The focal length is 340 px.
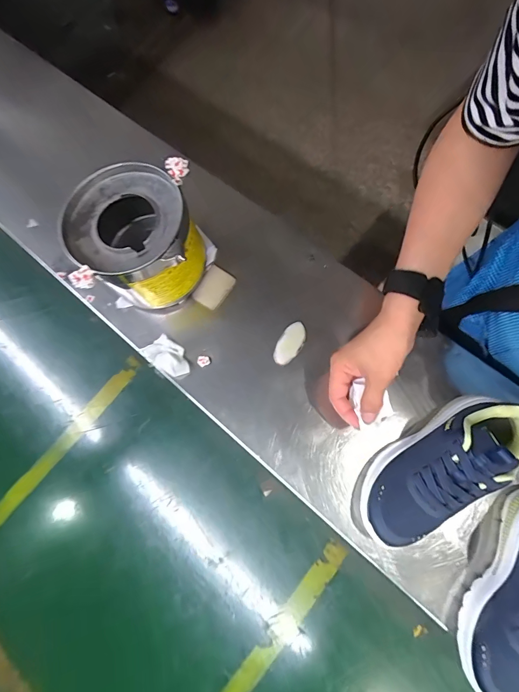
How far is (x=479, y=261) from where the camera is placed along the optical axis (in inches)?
17.43

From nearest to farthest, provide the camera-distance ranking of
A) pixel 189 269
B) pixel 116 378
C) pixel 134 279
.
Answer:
1. pixel 134 279
2. pixel 189 269
3. pixel 116 378

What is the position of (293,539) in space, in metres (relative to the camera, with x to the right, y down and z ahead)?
(0.041, 0.233, 0.414)

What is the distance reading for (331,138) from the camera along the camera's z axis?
1378 millimetres

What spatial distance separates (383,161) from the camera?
1.31 meters

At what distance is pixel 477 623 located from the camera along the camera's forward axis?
32.9 cm

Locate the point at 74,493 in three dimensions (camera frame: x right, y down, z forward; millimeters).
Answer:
(-241, 193, 448)

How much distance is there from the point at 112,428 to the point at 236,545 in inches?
8.72

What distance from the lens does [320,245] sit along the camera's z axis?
1266mm

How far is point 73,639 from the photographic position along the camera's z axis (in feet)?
1.34

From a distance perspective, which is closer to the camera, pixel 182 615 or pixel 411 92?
pixel 182 615

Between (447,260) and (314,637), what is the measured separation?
431 millimetres

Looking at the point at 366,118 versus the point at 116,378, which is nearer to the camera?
the point at 116,378

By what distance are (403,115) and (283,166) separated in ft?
1.64

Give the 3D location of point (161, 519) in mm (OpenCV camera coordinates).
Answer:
(-124, 219, 435)

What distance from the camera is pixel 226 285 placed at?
1.543ft

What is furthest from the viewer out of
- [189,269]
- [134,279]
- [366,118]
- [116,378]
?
[366,118]

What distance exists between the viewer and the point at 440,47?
1.38 m

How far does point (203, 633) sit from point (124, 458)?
22.3cm

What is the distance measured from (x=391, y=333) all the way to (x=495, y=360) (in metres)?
0.22

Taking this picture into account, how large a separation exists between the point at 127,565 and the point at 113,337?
0.29 meters

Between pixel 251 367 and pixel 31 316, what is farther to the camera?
pixel 31 316

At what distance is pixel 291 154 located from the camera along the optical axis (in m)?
1.50
